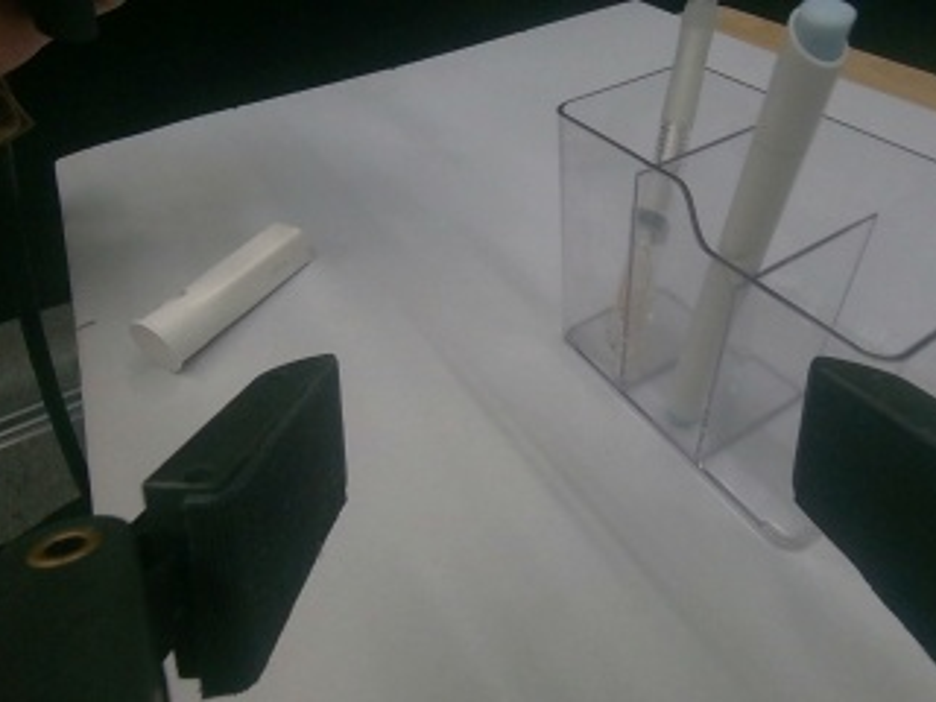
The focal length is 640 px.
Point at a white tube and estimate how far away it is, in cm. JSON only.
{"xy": [217, 299], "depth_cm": 28.4}
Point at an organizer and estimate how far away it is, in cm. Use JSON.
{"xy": [908, 241], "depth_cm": 18.2}
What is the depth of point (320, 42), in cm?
62.4
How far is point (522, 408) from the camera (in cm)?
25.1
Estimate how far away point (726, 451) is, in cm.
20.4
